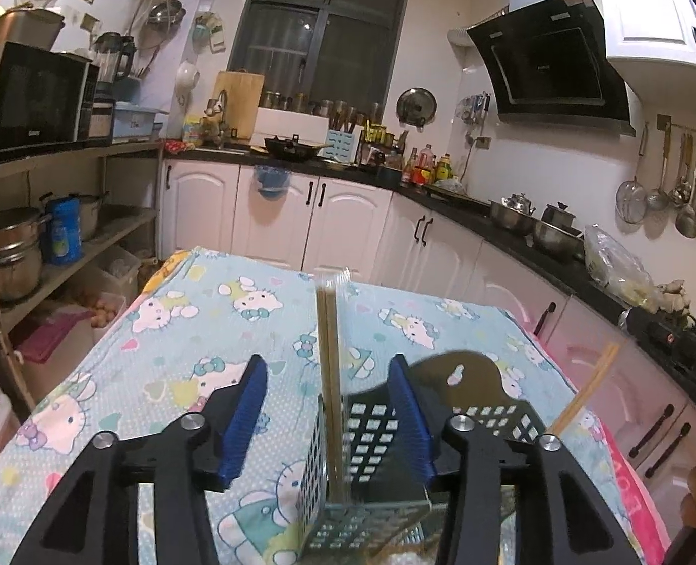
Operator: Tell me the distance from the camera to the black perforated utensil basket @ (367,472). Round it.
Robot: 22 centimeters
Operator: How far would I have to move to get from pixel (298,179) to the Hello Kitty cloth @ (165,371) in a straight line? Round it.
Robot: 136 centimeters
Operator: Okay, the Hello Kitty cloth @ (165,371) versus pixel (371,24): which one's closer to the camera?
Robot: the Hello Kitty cloth @ (165,371)
